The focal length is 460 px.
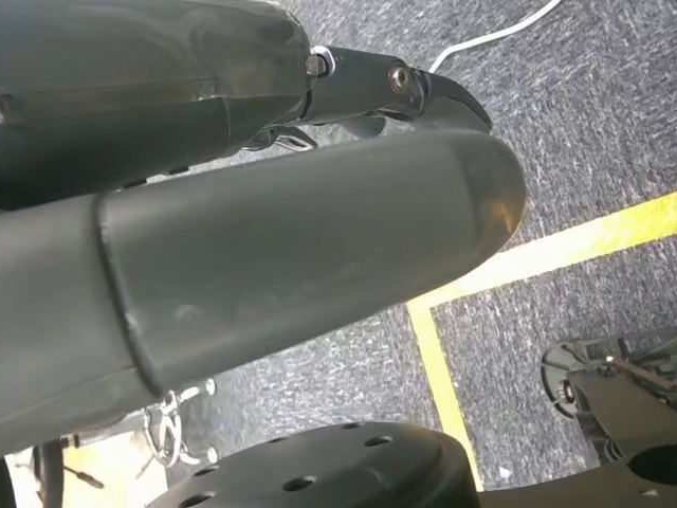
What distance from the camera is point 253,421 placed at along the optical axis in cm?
107.8

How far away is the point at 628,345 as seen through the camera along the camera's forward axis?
48.6cm

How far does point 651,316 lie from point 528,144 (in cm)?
24.8

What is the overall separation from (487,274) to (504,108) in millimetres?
224

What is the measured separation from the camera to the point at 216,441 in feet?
3.947

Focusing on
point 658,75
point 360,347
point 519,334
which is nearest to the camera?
point 658,75

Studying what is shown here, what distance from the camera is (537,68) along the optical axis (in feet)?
1.819

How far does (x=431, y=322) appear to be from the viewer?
2.289ft

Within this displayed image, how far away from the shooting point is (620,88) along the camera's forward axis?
49.1 cm

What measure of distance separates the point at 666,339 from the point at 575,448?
0.611 ft

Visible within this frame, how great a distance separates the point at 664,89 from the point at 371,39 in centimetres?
43.7

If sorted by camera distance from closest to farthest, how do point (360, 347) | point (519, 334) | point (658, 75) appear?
1. point (658, 75)
2. point (519, 334)
3. point (360, 347)

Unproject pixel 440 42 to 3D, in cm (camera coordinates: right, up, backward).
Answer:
(14.8, 30.5, -64.8)

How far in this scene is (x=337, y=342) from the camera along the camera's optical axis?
2.790ft

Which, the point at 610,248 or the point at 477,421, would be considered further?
the point at 477,421

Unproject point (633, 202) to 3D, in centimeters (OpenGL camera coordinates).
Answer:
(32.7, 5.7, -48.9)

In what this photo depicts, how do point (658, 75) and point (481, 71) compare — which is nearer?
point (658, 75)

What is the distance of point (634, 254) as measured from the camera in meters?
0.491

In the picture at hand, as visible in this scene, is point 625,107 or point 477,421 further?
point 477,421

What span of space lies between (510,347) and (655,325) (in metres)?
0.177

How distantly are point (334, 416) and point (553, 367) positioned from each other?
17.93 inches

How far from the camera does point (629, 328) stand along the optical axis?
0.497 meters

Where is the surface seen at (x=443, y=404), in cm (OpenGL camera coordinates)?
(16.1, -23.0, -68.9)
